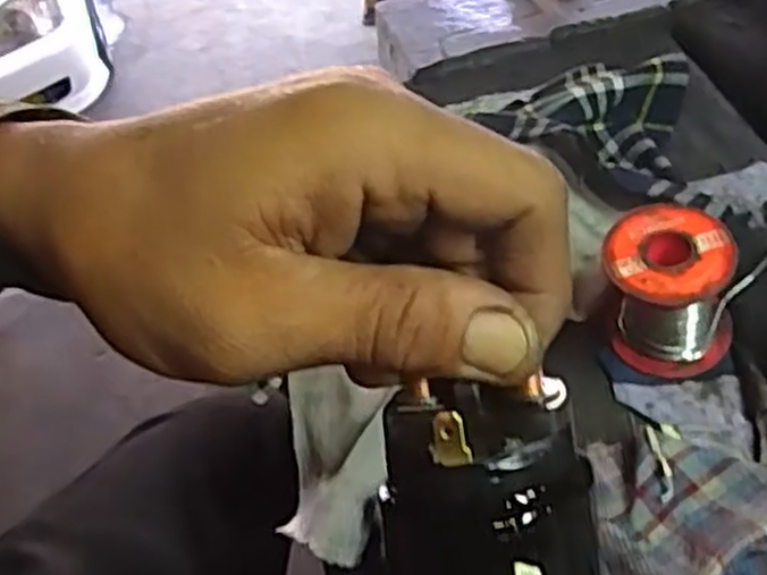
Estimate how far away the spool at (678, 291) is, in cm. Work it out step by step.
Edge pixels: (669, 204), (669, 380)
True size ≈ 7.5 cm
Apparent size = 380 - 204 = 176 px
Focal length ≈ 850 px
Distance = focal length × true size / apparent size = 850 × 7.5 / 176 = 36.2 cm
